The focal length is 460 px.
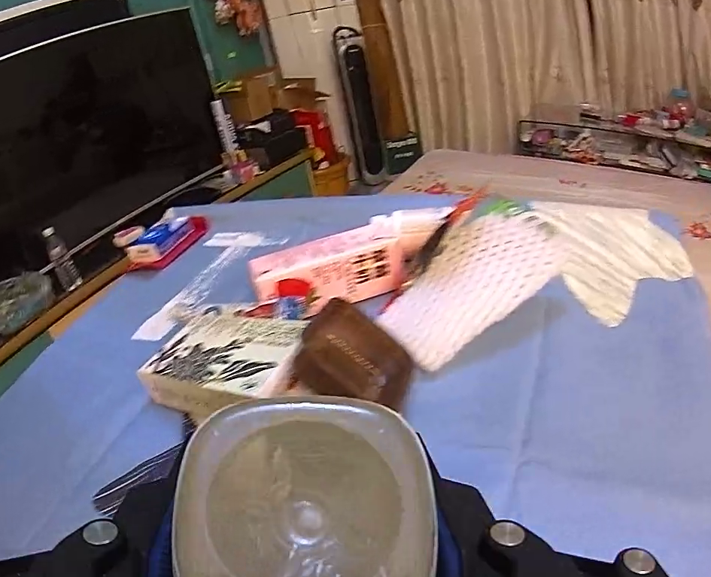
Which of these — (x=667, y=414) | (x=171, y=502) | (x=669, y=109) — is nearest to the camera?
(x=171, y=502)

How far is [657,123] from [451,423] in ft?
8.246

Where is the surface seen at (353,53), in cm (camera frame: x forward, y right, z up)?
(225.5, 2.2, 126.2)

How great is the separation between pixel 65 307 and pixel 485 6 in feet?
8.613

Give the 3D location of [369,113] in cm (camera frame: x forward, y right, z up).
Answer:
(246.7, 9.2, 97.7)

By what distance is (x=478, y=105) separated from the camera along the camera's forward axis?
2623 millimetres

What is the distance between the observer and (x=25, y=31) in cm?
126.9

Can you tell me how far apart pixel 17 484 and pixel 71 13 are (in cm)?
198.8

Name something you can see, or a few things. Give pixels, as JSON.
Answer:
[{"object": "clear plastic bottle", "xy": [307, 516]}]

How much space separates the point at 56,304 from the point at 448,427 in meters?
1.468

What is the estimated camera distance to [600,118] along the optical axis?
2219mm

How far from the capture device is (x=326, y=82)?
248.4 centimetres

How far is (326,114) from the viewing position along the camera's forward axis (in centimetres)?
247.6

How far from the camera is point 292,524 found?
0.256 ft

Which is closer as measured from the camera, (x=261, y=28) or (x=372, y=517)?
(x=372, y=517)

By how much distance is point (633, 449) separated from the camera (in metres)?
0.224

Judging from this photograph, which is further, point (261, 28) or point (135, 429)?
point (261, 28)

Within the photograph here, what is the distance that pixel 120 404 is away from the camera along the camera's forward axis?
324 millimetres
